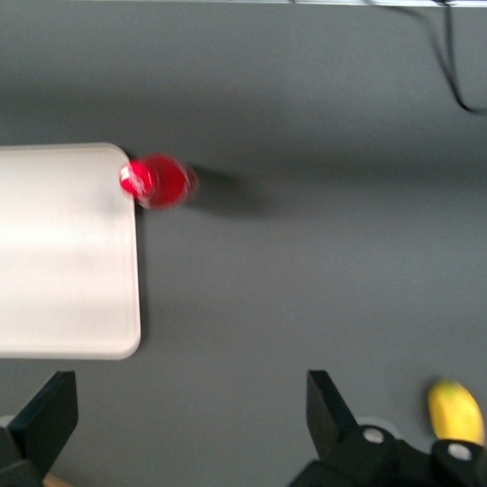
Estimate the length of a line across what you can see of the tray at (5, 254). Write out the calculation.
Actual size ~ 27.5 cm
Edges: (11, 147), (11, 356)
Apparent size = 356 - 147 = 209 px
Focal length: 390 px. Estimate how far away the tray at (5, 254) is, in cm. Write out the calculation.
Distance = focal length * actual size / apparent size = 390 * 27.5 / 209 = 51.3 cm
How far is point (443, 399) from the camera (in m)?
0.462
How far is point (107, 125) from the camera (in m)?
0.477
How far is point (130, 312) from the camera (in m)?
0.505
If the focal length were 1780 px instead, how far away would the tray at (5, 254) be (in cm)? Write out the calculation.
Distance = focal length * actual size / apparent size = 1780 * 27.5 / 209 = 234.2 cm
